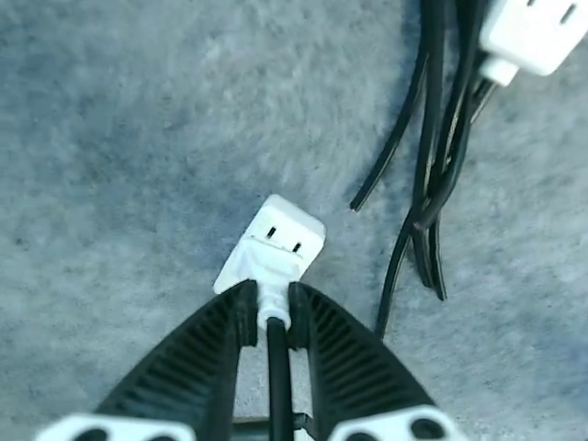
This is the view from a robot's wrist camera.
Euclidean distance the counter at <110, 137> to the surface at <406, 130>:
125 millimetres
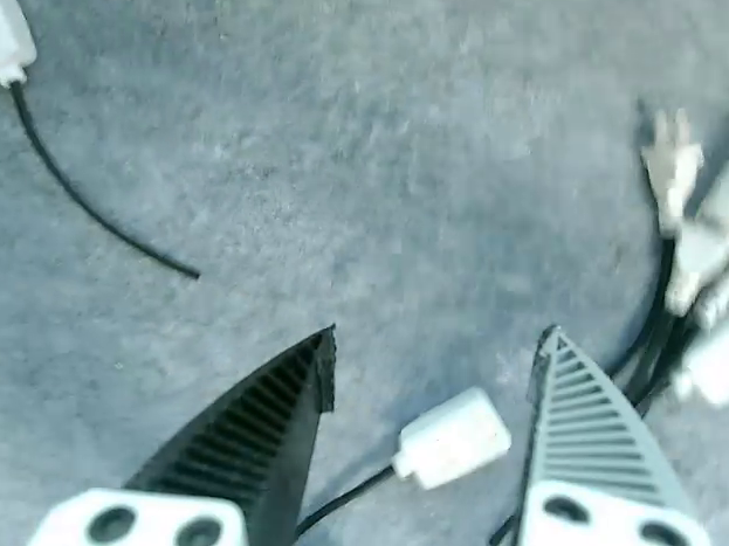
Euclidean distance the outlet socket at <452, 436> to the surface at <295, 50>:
207 millimetres
